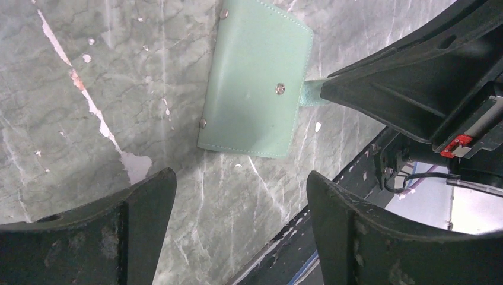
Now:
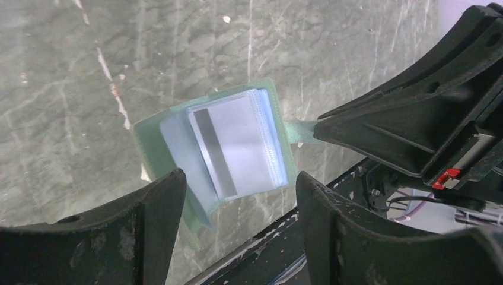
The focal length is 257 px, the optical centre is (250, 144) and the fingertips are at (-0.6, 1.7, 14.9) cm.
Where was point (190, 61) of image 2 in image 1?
[185, 29]
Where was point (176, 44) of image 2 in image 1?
[164, 3]
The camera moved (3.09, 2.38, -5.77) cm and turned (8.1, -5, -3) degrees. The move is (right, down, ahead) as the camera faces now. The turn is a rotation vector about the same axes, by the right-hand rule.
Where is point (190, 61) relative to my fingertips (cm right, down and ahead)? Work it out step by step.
Same point in image 1: (185, 29)
Lens distortion: small
With the camera's turn undone = (185, 29) rotated by (-8.1, 5, 3) degrees = (216, 69)
Disparity in x = 216 − 190 = 26 px
Pixels from centre = 216 − 250 = -34 px
Depth = (focal length × move right − pixels from centre × move ahead) / disparity = (257 × 3.09 − (-34) × (-5.77)) / 26 = (794.13 − 196.18) / 26 = 597.95 / 26 = 23.0 cm
Right of the camera = (x − centre x) × depth / focal length = (190 − 250) × 23.0 / 257 = -5.4 cm
Down from the camera = (y − centre y) × depth / focal length = (61 − 144) × 23.0 / 257 = -7.4 cm
From the fingertips = (right, down, depth) − fingertips = (-5.4, -7.4, 23.0) − (-0.6, 1.7, 14.9) = (-4.8, -9.1, 8.1) cm
Is that point where the fingertips would close? no
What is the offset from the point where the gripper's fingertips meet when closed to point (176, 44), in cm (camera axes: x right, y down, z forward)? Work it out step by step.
Same point in image 1: (164, 3)
Lens distortion: small
With the camera's turn undone = (164, 3) rotated by (-8.1, 5, 3) degrees = (199, 46)
Disparity in x = 199 − 176 = 23 px
Pixels from centre = 199 − 250 = -51 px
Depth = (focal length × move right − pixels from centre × move ahead) / disparity = (257 × 3.09 − (-51) × (-5.77)) / 23 = (794.13 − 294.27) / 23 = 499.86 / 23 = 21.7 cm
Right of the camera = (x − centre x) × depth / focal length = (176 − 250) × 21.7 / 257 = -6.2 cm
Down from the camera = (y − centre y) × depth / focal length = (44 − 144) × 21.7 / 257 = -8.4 cm
From the fingertips = (right, down, depth) − fingertips = (-6.2, -8.4, 21.7) − (-0.6, 1.7, 14.9) = (-5.6, -10.1, 6.8) cm
Is that point where the fingertips would close? no
